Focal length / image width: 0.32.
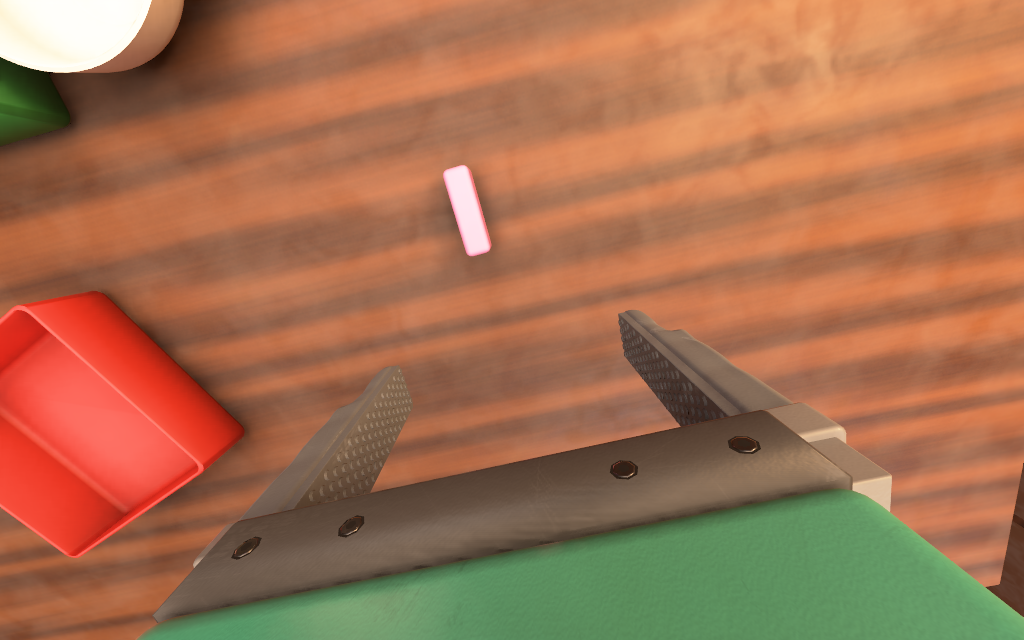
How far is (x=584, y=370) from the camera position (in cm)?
31.1

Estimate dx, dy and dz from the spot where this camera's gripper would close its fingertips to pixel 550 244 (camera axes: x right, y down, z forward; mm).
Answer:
(29, -78, 96)

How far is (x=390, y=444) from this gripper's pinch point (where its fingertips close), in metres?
0.07

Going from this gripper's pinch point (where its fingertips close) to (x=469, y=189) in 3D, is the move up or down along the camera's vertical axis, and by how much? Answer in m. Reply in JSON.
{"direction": "up", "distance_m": 0.108}

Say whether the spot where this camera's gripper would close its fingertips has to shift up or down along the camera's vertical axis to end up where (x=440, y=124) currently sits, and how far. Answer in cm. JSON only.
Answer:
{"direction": "up", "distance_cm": 15.7}

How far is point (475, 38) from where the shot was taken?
241 millimetres

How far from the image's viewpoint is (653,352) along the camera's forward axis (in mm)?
135

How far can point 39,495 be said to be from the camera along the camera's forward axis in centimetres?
30.6

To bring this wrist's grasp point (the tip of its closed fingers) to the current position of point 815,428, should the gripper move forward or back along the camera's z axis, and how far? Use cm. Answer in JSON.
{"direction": "back", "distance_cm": 11.0}

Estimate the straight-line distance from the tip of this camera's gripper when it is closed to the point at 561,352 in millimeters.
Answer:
129

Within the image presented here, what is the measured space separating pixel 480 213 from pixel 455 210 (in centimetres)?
1.7

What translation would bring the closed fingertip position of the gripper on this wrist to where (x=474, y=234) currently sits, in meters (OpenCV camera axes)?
(-0.026, -0.080, 0.070)

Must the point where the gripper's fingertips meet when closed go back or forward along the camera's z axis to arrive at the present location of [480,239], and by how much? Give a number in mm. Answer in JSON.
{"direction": "forward", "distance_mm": 71}

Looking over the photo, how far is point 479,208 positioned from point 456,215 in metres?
0.02

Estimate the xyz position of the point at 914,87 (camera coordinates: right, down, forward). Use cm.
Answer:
(27.6, -16.0, 25.1)

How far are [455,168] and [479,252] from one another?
5.7cm

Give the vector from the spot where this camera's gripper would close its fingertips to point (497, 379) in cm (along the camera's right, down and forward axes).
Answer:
(-1.2, 3.0, 12.9)

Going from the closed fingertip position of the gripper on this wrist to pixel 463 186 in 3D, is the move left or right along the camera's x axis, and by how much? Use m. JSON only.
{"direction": "left", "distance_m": 0.033}

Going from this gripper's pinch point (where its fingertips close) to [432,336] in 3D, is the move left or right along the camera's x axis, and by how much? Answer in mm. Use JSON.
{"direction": "left", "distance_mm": 66}

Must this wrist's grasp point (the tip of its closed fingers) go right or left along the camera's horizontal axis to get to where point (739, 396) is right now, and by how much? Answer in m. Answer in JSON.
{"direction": "right", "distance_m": 0.057}
